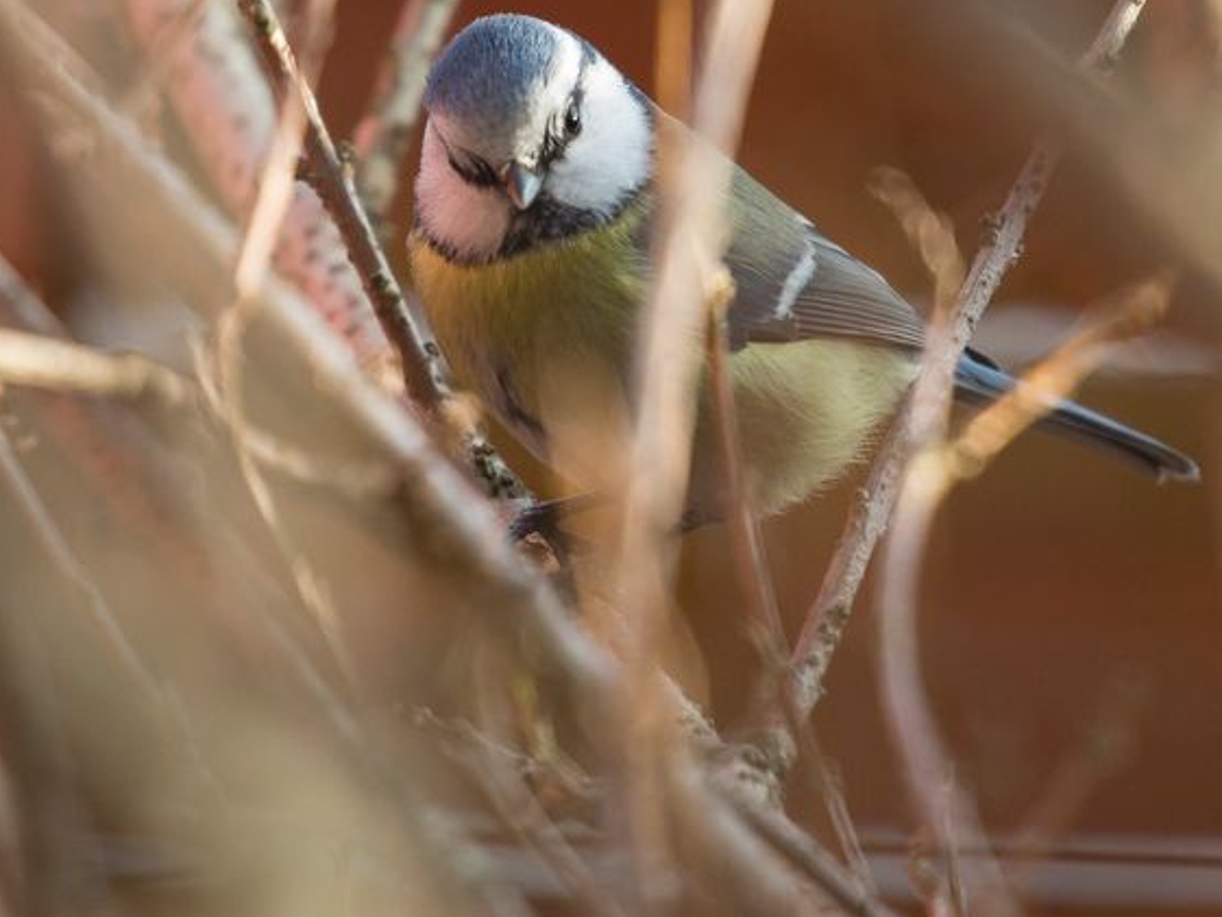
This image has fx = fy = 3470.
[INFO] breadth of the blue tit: 40 mm
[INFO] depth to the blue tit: 401 mm
